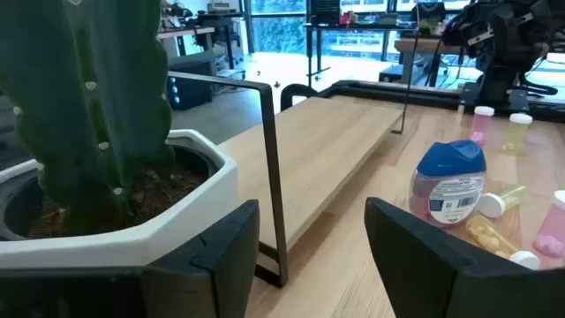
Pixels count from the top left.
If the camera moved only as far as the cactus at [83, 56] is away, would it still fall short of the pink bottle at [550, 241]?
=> Yes.
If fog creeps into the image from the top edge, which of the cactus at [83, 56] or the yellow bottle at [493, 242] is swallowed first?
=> The cactus.
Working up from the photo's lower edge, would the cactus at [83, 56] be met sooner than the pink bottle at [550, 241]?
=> No.
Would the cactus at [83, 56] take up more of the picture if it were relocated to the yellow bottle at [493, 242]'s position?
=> No.
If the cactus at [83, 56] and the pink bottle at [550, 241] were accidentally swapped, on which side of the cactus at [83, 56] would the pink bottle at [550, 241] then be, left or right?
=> Left.
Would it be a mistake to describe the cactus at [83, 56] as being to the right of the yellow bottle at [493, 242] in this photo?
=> Yes.
